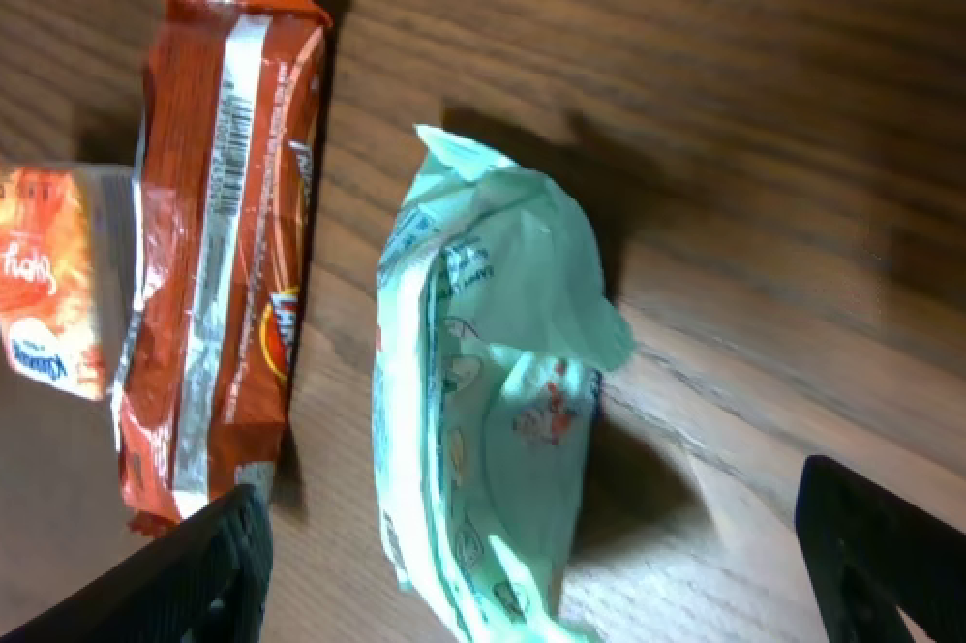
If you covered the half of the photo that doesn't show the orange-red bar wrapper at (235, 64), which half would stay visible, left or right?

left

Swiping the orange-red bar wrapper at (235, 64) toward the gripper: right or left, from the camera's view?

right

Poking the orange box at (59, 208) so it moves toward the image's vertical centre line: left or right side?

left

